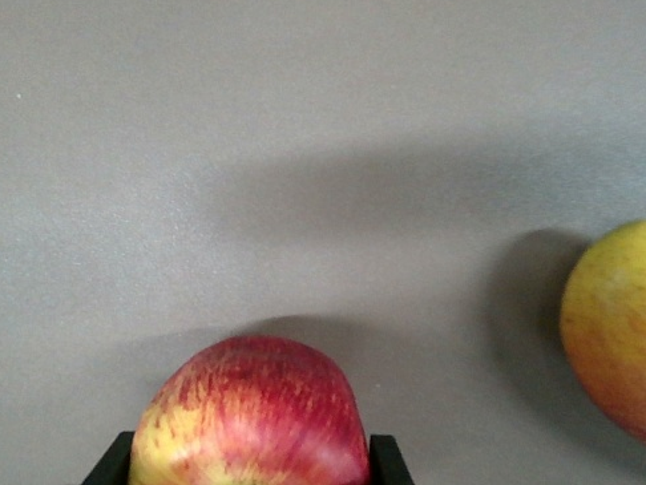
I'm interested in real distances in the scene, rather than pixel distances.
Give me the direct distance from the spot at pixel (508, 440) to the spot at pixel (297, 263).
approx. 104 millimetres
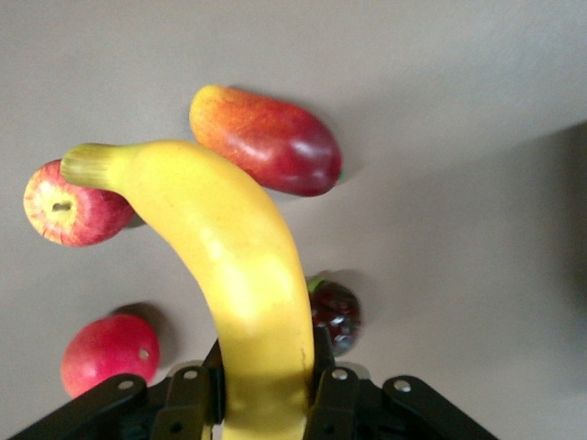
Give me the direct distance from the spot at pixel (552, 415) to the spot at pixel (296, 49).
approx. 419 millimetres
